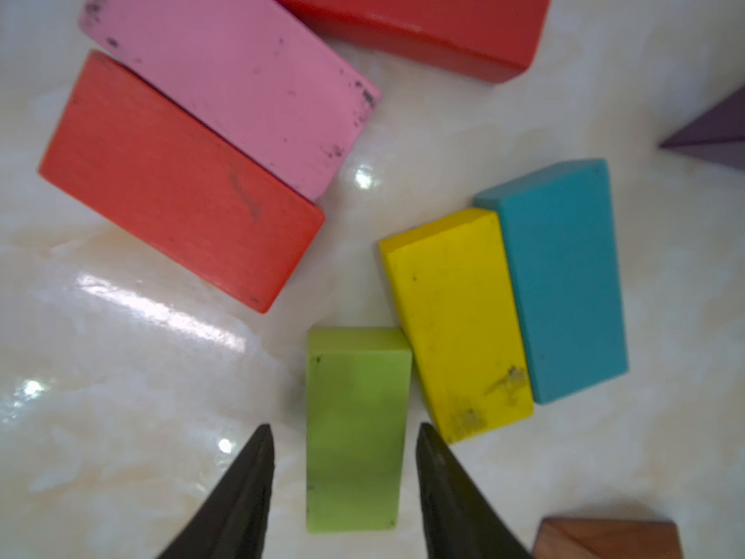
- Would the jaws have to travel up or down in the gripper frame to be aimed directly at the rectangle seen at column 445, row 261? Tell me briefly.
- Go up.
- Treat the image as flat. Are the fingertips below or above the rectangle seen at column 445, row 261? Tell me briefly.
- In the image, the fingertips are below the rectangle seen at column 445, row 261.
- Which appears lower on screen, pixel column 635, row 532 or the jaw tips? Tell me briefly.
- In the shot, pixel column 635, row 532 appears lower than the jaw tips.
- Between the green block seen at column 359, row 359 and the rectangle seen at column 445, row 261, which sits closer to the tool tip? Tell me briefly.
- Nearer: the green block
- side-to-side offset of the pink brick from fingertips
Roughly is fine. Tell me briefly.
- Around 1 inch left.
